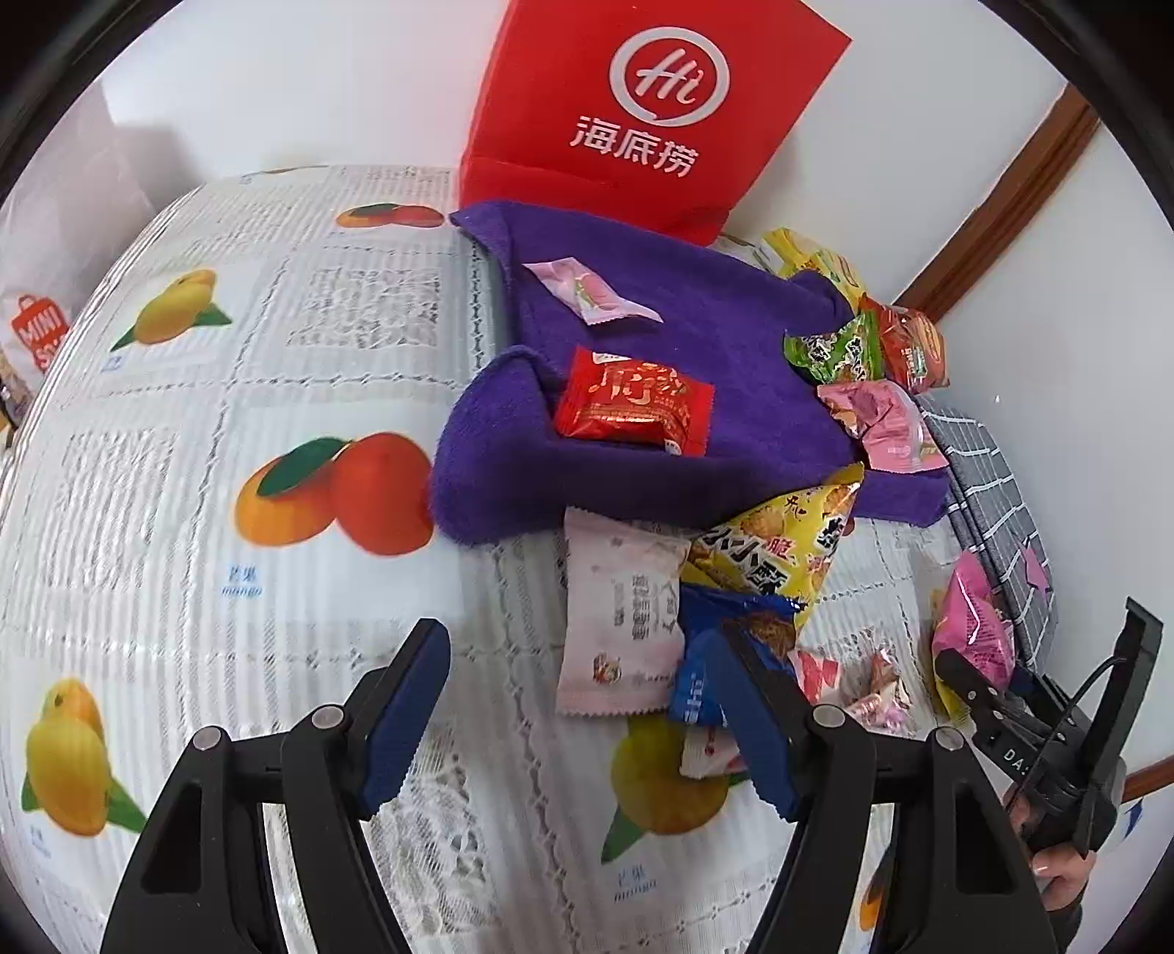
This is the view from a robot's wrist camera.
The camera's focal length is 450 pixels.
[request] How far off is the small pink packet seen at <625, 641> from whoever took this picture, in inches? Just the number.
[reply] 5.9
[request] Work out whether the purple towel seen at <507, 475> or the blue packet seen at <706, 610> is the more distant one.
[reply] blue packet
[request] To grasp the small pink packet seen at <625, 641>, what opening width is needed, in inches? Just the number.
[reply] 1.5
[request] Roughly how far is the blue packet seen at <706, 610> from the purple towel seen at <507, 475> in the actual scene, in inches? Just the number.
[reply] 3.7
